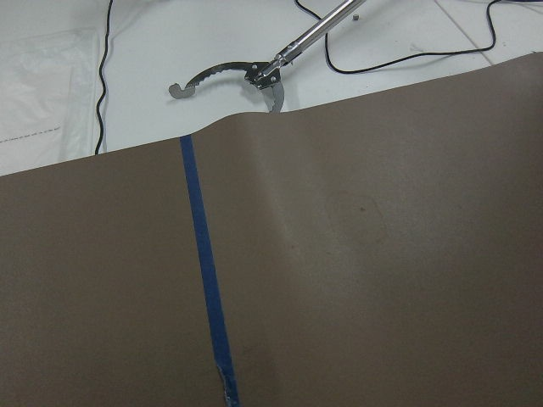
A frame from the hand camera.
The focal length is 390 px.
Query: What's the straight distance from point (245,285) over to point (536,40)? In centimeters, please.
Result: ~59.0 centimeters
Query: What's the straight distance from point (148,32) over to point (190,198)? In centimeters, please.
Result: ~43.8 centimeters
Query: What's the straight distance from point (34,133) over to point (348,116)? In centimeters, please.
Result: ~41.4 centimeters
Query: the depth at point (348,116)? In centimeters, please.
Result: ~35.1 centimeters
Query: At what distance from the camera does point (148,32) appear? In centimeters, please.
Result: ~63.0 centimeters
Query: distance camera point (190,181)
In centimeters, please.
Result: ~32.2 centimeters
